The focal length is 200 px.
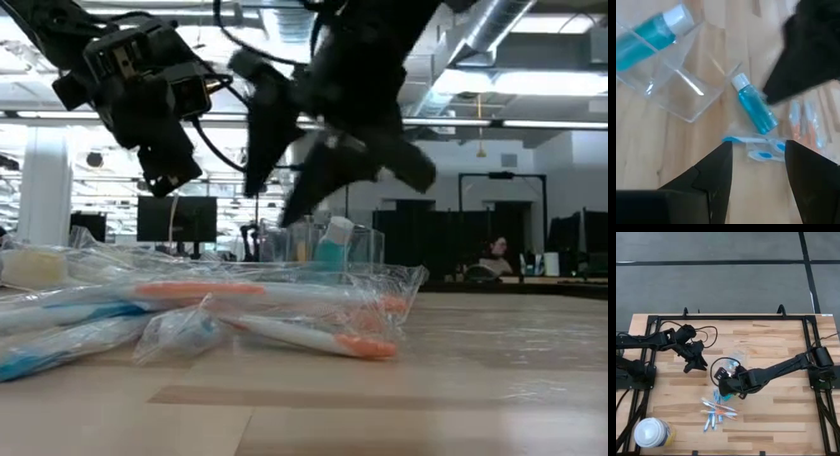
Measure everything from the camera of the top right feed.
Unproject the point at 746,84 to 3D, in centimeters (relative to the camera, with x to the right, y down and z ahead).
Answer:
(2.7, -4.0, 29.2)

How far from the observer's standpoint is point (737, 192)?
235 mm

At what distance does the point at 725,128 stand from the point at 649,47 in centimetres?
12.9

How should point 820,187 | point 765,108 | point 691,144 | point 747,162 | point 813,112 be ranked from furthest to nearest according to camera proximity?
point 813,112 > point 765,108 > point 747,162 > point 691,144 > point 820,187

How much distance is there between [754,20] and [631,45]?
0.273 metres

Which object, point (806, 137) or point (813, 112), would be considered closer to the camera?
point (806, 137)

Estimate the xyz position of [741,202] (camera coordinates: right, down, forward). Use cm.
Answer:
(1.6, 10.5, 23.2)

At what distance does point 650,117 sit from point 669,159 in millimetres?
50

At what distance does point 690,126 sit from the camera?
0.242 metres

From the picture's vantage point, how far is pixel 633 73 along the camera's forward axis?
0.236 meters

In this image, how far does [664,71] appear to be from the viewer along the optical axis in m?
0.255

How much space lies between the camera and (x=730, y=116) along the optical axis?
275 mm

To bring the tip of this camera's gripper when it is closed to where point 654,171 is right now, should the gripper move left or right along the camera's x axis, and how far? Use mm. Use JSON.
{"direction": "left", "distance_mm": 90}

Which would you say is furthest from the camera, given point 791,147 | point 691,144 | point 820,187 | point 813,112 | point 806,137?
point 813,112

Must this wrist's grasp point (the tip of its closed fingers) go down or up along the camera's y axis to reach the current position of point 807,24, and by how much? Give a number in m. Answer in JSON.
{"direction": "up", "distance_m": 0.083}

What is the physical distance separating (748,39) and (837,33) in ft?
0.802

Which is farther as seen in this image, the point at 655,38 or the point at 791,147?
the point at 655,38

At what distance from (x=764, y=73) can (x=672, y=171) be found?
22.2 centimetres

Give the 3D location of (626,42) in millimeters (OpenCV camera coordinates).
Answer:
(-97, -66, 200)

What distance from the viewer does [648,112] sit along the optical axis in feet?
0.737

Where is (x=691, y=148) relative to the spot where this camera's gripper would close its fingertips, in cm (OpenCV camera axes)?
(-5.9, 2.2, 12.3)

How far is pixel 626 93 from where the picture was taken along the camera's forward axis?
0.222m

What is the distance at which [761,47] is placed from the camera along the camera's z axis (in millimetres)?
373

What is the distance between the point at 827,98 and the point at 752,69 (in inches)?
7.65

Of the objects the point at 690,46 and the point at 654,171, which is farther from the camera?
the point at 690,46

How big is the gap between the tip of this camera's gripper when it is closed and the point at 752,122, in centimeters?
18.1

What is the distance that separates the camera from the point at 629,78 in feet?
0.756
